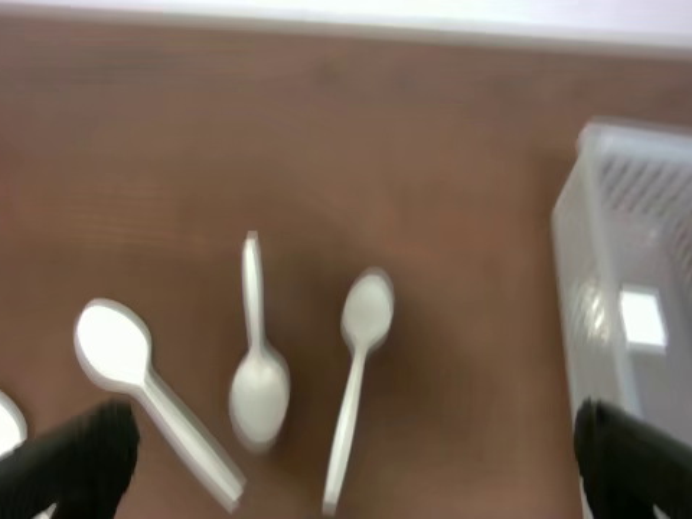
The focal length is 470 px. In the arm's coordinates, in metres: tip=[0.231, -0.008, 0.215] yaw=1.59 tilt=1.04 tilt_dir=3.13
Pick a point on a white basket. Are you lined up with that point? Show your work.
White basket: pixel (672, 235)
Spot straight below the gripper: below the image
Error right in the image: about 0.289 m
Error up in the image: about 0.215 m
Image right, in the arm's axes = (cos(yaw), sin(yaw)) = (cos(1.59), sin(1.59)) = (-0.019, 1.000)
Image up, in the arm's axes = (-sin(yaw), cos(yaw)) = (-1.000, -0.019)
Move = error right * image right + error up * image up = 0.289 * (-0.019, 1.000) + 0.215 * (-1.000, -0.019) = (-0.220, 0.285) m
Target = tip + move = (0.231, -0.008) + (-0.220, 0.285) = (0.011, 0.277) m
Distance to move = sqrt((-0.220)^2 + 0.285^2) = 0.360 m
Lined up (within 0.02 m)? 0.360 >= 0.02, so no
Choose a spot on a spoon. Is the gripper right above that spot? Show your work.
Spoon: pixel (365, 317)
Spot straight below the gripper: below the image
Error right in the image: about 0.025 m
Error up in the image: about 0.136 m
Image right, in the arm's axes = (cos(yaw), sin(yaw)) = (cos(1.59), sin(1.59)) = (-0.019, 1.000)
Image up, in the arm's axes = (-sin(yaw), cos(yaw)) = (-1.000, -0.019)
Move = error right * image right + error up * image up = 0.025 * (-0.019, 1.000) + 0.136 * (-1.000, -0.019) = (-0.136, 0.022) m
Target = tip + move = (0.231, -0.008) + (-0.136, 0.022) = (0.095, 0.014) m
Distance to move = sqrt((-0.136)^2 + 0.022^2) = 0.138 m
Lined up (within 0.02 m)? 0.138 >= 0.02, so no
